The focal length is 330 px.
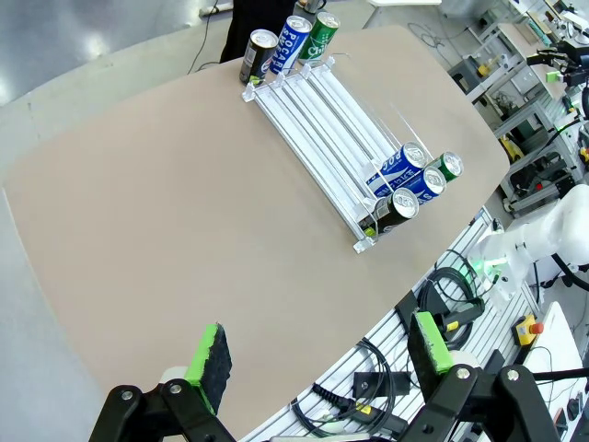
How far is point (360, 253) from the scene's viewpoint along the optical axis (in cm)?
60.6

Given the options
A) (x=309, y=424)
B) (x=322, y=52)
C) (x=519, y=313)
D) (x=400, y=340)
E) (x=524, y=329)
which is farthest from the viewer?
(x=519, y=313)

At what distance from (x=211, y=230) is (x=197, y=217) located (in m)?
0.031

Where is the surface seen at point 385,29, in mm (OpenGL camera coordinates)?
(282, 605, -886)

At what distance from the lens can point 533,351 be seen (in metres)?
0.803

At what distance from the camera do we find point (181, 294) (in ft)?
1.570

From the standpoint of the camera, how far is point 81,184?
468mm

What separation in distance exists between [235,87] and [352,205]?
32.9 cm

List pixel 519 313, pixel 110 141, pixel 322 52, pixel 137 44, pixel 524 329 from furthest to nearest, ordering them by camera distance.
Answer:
pixel 137 44
pixel 519 313
pixel 524 329
pixel 322 52
pixel 110 141

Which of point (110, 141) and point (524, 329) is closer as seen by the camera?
point (110, 141)

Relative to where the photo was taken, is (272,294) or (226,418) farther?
(272,294)

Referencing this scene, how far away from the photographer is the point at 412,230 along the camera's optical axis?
666mm

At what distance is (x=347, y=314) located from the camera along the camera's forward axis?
1.835 ft

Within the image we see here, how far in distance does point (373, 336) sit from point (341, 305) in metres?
0.222

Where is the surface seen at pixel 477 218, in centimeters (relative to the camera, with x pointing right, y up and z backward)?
(58.4, 2.0, -95.5)

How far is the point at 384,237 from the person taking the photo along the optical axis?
0.634 metres

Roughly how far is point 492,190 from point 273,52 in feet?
2.254

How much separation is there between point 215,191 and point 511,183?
247.9cm

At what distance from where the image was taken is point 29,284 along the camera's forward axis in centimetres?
86.5

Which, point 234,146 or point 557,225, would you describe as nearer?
point 234,146

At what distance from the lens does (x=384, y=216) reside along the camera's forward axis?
533 millimetres

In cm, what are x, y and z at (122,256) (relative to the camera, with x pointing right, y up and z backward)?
(-26.2, -4.8, -46.3)

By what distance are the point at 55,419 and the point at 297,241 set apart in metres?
1.009
